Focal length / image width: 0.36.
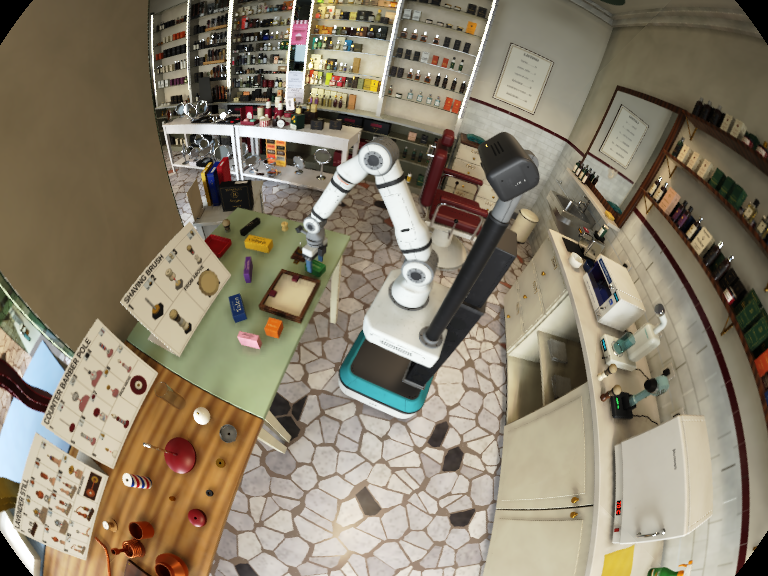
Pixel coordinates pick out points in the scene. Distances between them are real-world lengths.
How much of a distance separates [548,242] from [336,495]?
6.705 feet

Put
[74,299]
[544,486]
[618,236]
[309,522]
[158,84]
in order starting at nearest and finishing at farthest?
[74,299]
[544,486]
[309,522]
[618,236]
[158,84]

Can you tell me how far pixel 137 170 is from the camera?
0.709 metres

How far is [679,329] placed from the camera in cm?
82.1

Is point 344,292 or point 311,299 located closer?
point 311,299

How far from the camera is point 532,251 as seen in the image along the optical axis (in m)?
2.962

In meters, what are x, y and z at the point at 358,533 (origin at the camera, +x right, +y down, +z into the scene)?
(-0.136, 1.307, 1.040)

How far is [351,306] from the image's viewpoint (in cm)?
200.8

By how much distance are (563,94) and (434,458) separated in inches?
143.84

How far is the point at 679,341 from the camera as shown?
80.3cm

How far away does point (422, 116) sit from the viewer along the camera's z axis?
2.731 m

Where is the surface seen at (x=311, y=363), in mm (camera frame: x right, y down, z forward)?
(-463, 482, 1663)

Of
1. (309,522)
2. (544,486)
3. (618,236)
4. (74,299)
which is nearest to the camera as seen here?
(74,299)

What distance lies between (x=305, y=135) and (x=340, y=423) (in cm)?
247.9

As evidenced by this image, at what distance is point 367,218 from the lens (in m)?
2.747

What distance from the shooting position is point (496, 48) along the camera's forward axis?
75.76 inches

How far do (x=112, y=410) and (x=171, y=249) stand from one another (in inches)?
24.27

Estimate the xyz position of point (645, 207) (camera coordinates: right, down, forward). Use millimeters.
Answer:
(1797, -553, 1209)

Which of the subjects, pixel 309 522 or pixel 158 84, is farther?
pixel 158 84

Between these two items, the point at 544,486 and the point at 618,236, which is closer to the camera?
the point at 544,486

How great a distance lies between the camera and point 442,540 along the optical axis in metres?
1.051

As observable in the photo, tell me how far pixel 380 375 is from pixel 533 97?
3167mm

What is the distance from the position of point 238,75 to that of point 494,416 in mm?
4764
